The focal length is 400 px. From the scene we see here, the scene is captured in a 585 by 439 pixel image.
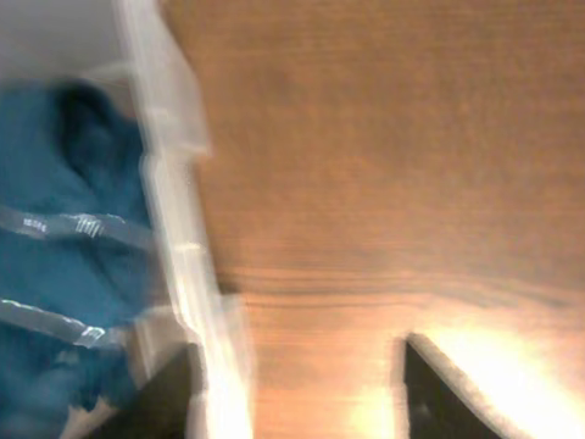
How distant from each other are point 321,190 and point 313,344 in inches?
4.38

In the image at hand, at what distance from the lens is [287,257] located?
284 mm

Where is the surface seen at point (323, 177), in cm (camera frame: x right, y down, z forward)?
(2.2, -2.9, 27.9)

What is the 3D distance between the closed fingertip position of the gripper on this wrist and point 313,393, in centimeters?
21.8

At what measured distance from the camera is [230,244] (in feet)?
0.933

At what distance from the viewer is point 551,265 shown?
279mm

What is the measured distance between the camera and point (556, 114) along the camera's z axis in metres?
0.271

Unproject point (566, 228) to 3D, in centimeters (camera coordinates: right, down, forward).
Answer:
(18.9, 0.6, 27.6)

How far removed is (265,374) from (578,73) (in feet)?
0.987

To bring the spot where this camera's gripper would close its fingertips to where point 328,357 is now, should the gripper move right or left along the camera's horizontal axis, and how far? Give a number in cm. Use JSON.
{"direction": "right", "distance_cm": 2.9}

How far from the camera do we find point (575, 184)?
27.4 cm

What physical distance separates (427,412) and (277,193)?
0.742 feet

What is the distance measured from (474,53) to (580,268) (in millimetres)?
166

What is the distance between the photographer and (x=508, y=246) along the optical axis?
27.9 centimetres

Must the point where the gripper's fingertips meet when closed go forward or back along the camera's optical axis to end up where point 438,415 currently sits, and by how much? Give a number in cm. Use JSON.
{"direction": "back", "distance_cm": 3.4}

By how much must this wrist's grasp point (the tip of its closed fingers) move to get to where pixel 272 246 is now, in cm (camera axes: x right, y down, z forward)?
(-1.1, -1.5, 18.9)

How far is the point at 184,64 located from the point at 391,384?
0.261 meters

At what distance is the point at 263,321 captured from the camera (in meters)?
0.288

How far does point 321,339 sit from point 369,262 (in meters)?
0.066

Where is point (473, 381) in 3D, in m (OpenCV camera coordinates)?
(0.130, 0.116, 0.286)

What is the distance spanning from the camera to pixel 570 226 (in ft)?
0.906

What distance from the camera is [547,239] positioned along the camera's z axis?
0.910 feet
